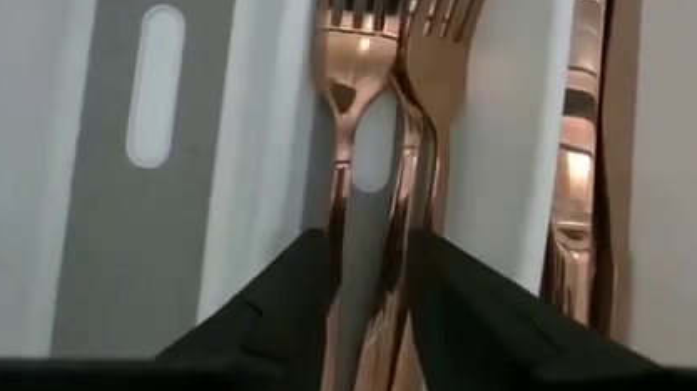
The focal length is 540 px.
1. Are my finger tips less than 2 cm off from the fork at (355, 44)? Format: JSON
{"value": false}
